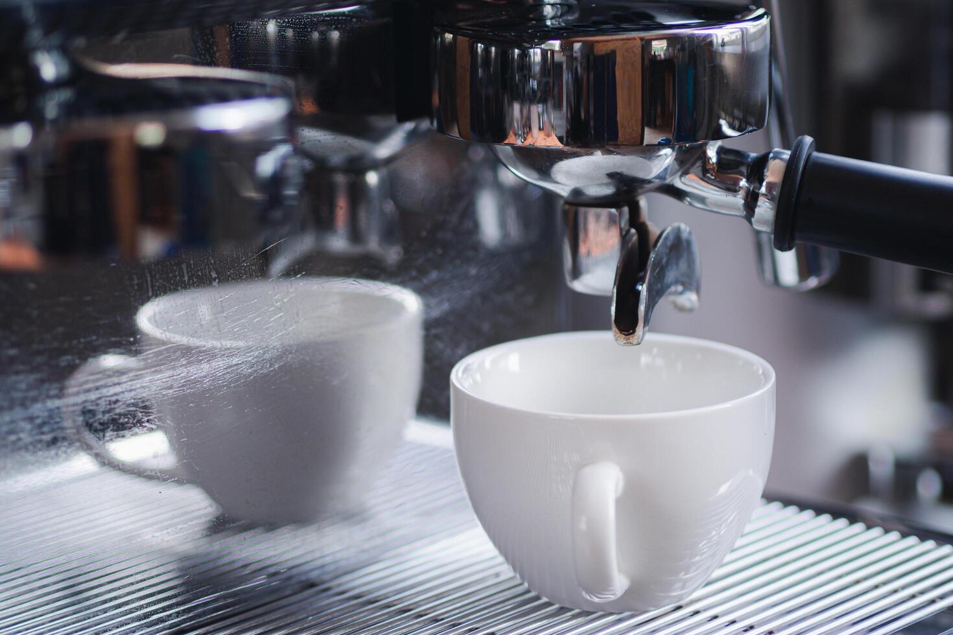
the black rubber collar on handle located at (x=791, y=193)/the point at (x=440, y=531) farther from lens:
the point at (x=440, y=531)
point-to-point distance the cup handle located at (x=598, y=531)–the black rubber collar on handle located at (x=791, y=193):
96 millimeters
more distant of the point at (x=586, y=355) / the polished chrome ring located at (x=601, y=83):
the point at (x=586, y=355)
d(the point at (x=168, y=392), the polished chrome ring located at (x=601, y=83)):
138 millimeters
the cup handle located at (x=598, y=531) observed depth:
401 millimeters
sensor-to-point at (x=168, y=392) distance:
424 millimeters
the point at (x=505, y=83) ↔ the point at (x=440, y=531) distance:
160 millimeters
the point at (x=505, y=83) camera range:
393 millimeters
